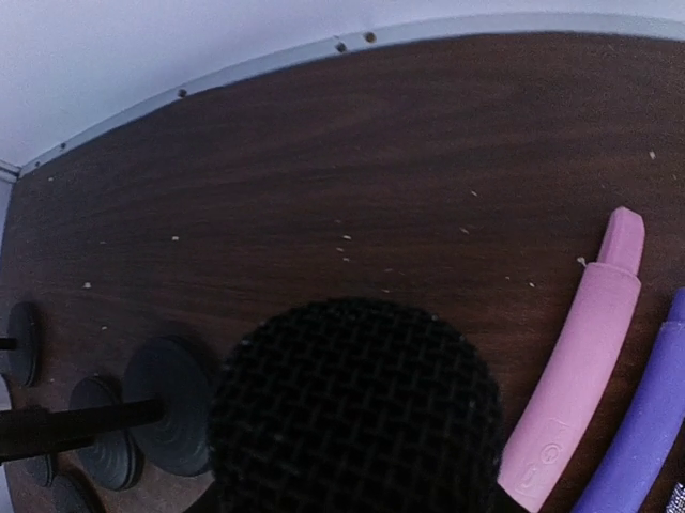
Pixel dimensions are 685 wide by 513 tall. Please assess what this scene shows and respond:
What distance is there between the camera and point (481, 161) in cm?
20.0

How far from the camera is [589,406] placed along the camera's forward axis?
0.132 m

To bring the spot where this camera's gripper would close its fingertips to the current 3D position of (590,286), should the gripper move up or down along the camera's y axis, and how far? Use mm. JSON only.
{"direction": "up", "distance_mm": 38}

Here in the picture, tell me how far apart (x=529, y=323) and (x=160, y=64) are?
14.73 inches

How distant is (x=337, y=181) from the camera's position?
0.746 feet

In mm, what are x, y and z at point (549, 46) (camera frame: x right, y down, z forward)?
(140, -144, 196)

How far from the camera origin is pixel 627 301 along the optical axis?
0.136m

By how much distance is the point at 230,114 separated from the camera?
27.2 cm

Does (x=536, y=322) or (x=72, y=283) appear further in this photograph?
(x=72, y=283)

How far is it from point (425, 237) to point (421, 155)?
0.169ft

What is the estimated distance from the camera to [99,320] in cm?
28.6

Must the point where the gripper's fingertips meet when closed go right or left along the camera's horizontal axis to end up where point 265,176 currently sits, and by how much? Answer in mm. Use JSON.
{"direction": "left", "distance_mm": 59}

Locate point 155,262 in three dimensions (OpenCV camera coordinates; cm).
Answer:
(-15.7, 0.7, 26.9)

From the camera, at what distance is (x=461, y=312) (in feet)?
0.619

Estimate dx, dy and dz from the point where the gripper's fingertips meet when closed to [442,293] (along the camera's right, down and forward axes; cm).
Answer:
(5.0, -3.3, 10.2)

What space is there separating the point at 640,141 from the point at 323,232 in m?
0.213

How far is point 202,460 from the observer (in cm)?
20.8

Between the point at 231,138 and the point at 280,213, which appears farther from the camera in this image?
the point at 231,138

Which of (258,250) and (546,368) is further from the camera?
(258,250)

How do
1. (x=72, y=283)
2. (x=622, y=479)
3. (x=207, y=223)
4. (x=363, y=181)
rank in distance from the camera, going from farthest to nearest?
1. (x=72, y=283)
2. (x=207, y=223)
3. (x=363, y=181)
4. (x=622, y=479)

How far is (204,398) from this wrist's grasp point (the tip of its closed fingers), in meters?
0.160

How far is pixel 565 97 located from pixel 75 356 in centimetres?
48.1

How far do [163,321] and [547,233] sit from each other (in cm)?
27.3

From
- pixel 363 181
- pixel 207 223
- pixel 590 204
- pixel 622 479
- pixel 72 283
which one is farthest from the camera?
pixel 72 283

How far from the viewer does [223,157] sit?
0.264m

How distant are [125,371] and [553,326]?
30.2cm

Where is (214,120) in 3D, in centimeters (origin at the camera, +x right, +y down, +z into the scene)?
(-11.2, -11.2, 27.7)
